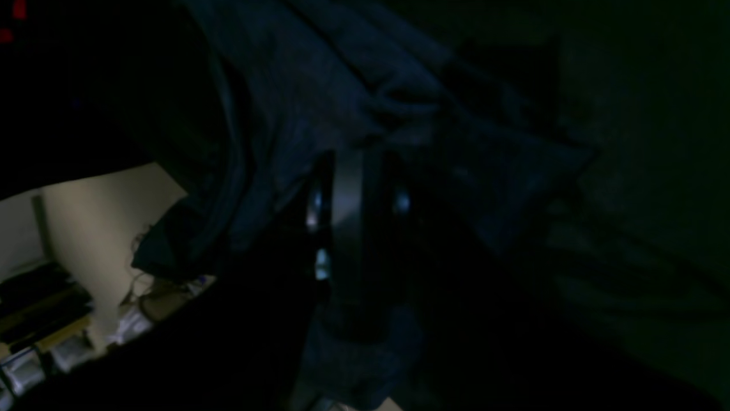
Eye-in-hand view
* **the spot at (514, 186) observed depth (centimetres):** 14.0
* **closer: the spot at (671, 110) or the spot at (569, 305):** spot at (671, 110)
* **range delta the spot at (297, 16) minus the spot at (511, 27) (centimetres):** 4.4
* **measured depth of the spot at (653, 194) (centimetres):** 11.9
